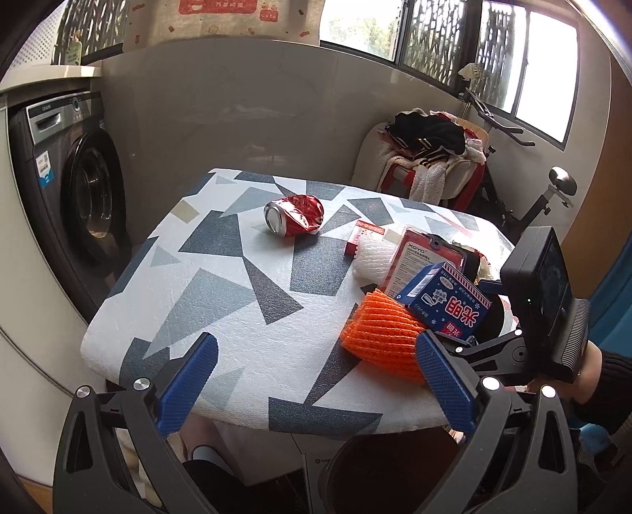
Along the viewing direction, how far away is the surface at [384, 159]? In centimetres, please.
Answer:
115.2
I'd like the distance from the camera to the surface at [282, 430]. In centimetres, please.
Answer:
19.8
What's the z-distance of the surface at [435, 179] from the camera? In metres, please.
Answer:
0.938
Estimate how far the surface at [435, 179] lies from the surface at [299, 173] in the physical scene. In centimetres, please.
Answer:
71.9
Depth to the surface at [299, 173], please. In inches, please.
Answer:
50.4
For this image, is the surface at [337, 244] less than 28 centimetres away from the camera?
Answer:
no
